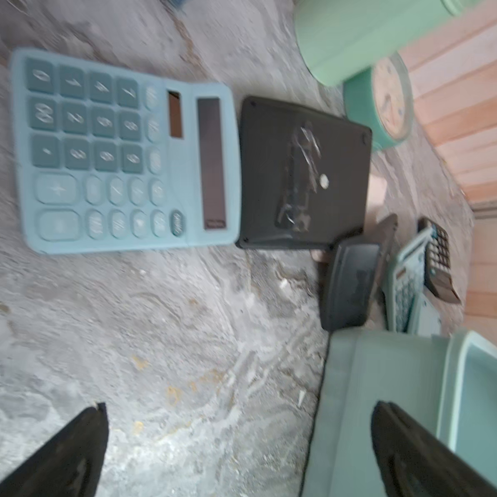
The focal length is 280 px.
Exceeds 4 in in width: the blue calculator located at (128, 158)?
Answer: Yes
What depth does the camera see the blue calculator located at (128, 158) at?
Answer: 19.4 cm
